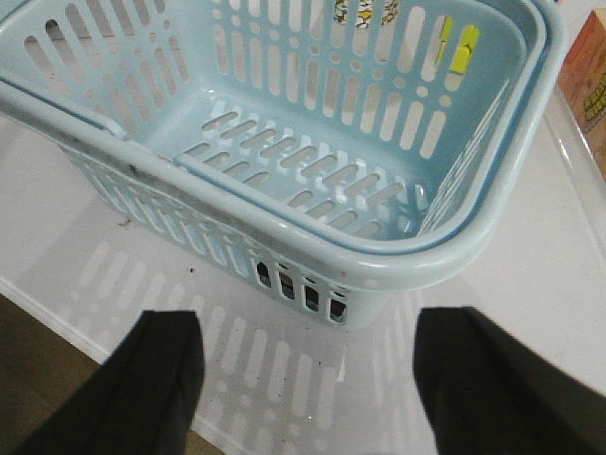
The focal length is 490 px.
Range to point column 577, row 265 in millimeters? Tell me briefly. 411 mm.
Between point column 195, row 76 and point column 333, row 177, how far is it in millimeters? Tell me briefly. About 168 mm, straight-line.
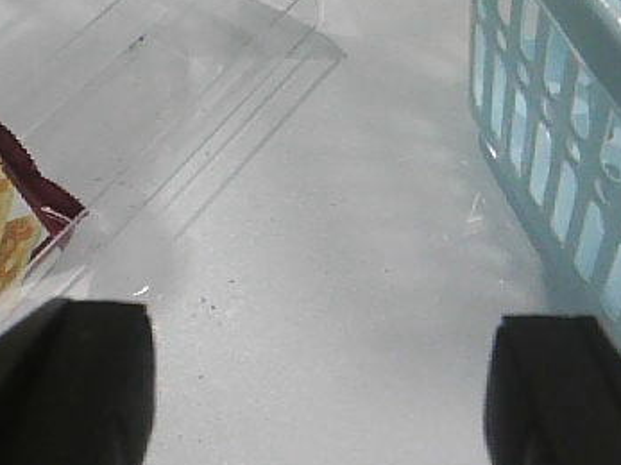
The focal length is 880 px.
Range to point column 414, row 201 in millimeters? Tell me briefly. 411 mm.
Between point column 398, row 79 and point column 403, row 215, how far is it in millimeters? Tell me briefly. About 84 mm, straight-line.
